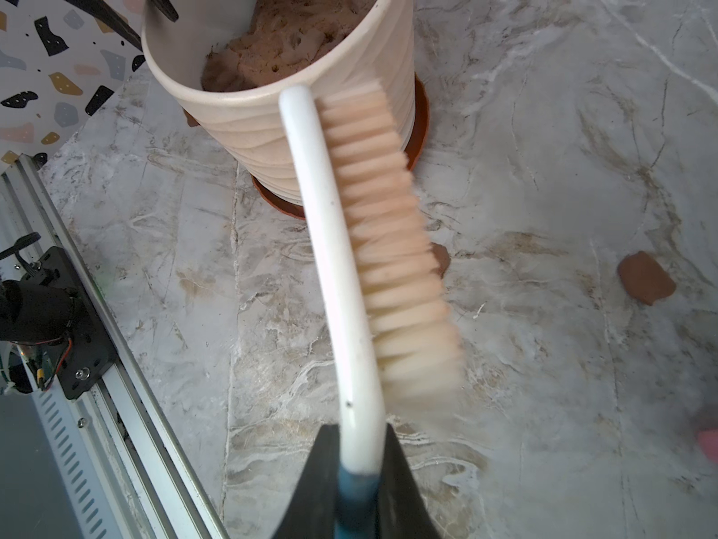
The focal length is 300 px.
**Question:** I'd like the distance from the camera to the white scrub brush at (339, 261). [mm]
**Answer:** 68 mm.

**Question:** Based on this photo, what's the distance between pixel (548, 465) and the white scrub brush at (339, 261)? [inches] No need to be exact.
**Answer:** 11 in.

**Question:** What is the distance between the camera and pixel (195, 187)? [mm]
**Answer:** 399 mm.

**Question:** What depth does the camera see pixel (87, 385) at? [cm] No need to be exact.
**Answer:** 35 cm.

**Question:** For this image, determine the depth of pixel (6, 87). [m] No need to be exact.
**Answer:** 0.44 m.

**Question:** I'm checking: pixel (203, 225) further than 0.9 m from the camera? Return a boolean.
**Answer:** False

